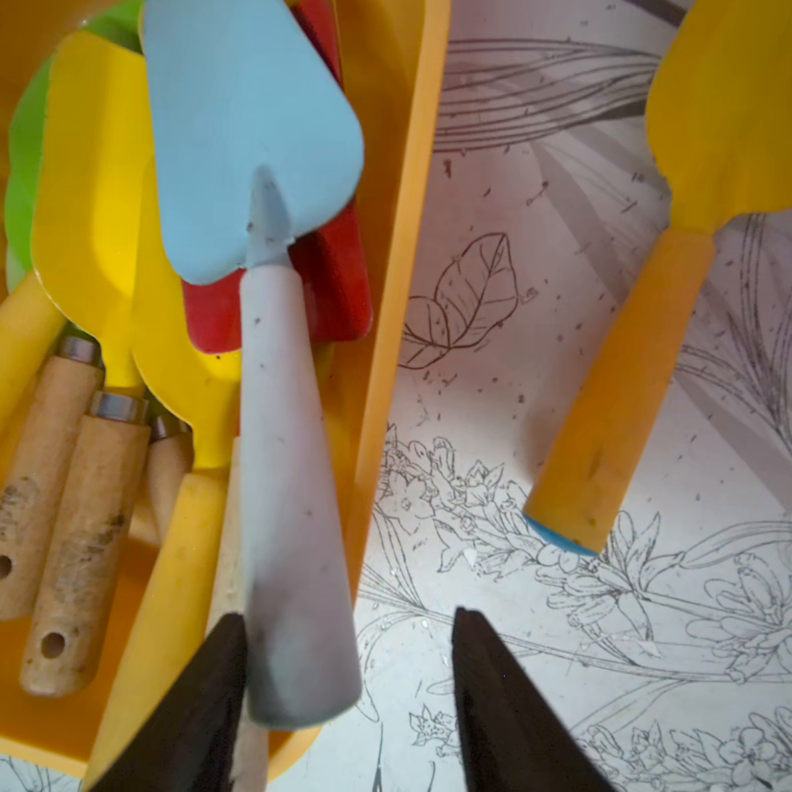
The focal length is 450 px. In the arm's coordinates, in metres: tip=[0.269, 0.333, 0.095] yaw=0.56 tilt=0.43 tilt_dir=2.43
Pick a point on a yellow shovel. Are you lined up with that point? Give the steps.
Yellow shovel: at (624, 406)
Where the gripper would land: (355, 640)
Offset right in the picture ~ 0.076 m
Offset up in the picture ~ 0.042 m
Picture right, in the arm's axes = (cos(yaw), sin(yaw)) = (cos(0.56), sin(0.56)) = (0.847, 0.531)
Picture up, in the arm's axes = (-sin(yaw), cos(yaw)) = (-0.531, 0.847)
Move = offset right * picture right + offset up * picture up = 0.076 * (0.847, 0.531) + 0.042 * (-0.531, 0.847) = (0.042, 0.076) m
New position = tip + move = (0.269, 0.333) + (0.042, 0.076) = (0.311, 0.409) m
Length of the move = sqrt(0.042**2 + 0.076**2) = 0.087 m
Lined up (within 0.02 m)? 0.087 >= 0.02, so no
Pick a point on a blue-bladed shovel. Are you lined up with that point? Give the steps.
Blue-bladed shovel: at (250, 129)
Where the gripper would land: (355, 640)
Offset right in the picture ~ -0.033 m
Offset up in the picture ~ 0.113 m
Picture right, in the arm's axes = (cos(yaw), sin(yaw)) = (cos(0.56), sin(0.56)) = (0.847, 0.531)
Picture up, in the arm's axes = (-sin(yaw), cos(yaw)) = (-0.531, 0.847)
Move = offset right * picture right + offset up * picture up = -0.033 * (0.847, 0.531) + 0.113 * (-0.531, 0.847) = (-0.088, 0.078) m
New position = tip + move = (0.269, 0.333) + (-0.088, 0.078) = (0.181, 0.411) m
Length of the move = sqrt((-0.088)**2 + 0.078**2) = 0.118 m
Lined up (within 0.02 m)? 0.118 >= 0.02, so no
